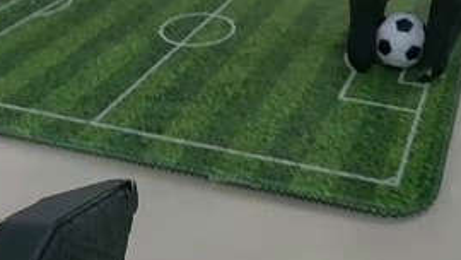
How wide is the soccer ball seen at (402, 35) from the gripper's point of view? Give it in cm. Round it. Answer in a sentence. Width-wise, the soccer ball seen at (402, 35) comes in at 2 centimetres.
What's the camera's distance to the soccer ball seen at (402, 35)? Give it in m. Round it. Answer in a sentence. Along the camera's viewing axis, the soccer ball seen at (402, 35) is 0.26 metres out.
